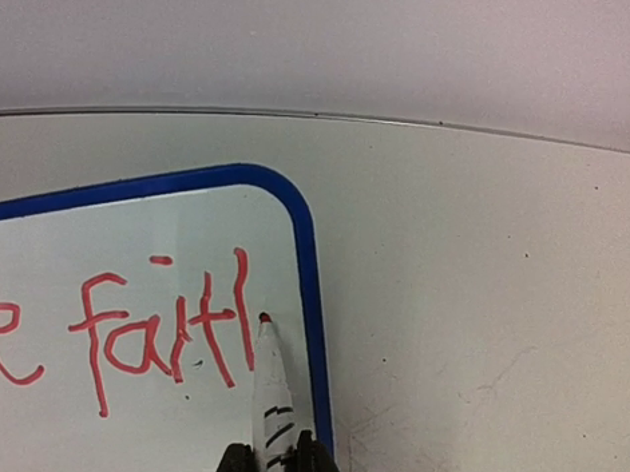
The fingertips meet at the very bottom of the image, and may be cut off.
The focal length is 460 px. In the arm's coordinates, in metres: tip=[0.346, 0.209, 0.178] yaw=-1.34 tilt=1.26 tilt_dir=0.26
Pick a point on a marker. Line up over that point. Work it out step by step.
Marker: at (276, 433)
Spot straight below the gripper: (283, 464)
Error right in the picture: about 0.000 m
Error up in the picture: about 0.004 m
Picture right, in the arm's axes = (cos(yaw), sin(yaw)) = (cos(-1.34), sin(-1.34)) = (0.229, -0.973)
Picture up, in the arm's axes = (-sin(yaw), cos(yaw)) = (0.973, 0.229)
Move = error right * picture right + error up * picture up = 0.000 * (0.229, -0.973) + 0.004 * (0.973, 0.229) = (0.004, 0.001) m
Goal = tip + move = (0.346, 0.209) + (0.004, 0.001) = (0.350, 0.210) m
Length of the move = sqrt(0.004^2 + 0.001^2) = 0.004 m
Already lined up (within 0.02 m)? 0.004 < 0.02, so yes
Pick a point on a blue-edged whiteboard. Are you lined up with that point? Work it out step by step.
Blue-edged whiteboard: at (59, 400)
Spot straight below the gripper: (283, 464)
Error right in the picture: about -0.085 m
Error up in the picture: about 0.033 m
Picture right, in the arm's axes = (cos(yaw), sin(yaw)) = (cos(-1.34), sin(-1.34)) = (0.229, -0.973)
Picture up, in the arm's axes = (-sin(yaw), cos(yaw)) = (0.973, 0.229)
Move = error right * picture right + error up * picture up = -0.085 * (0.229, -0.973) + 0.033 * (0.973, 0.229) = (0.013, 0.090) m
Goal = tip + move = (0.346, 0.209) + (0.013, 0.090) = (0.359, 0.299) m
Length of the move = sqrt(0.013^2 + 0.090^2) = 0.091 m
Lined up (within 0.02 m)? 0.091 >= 0.02, so no
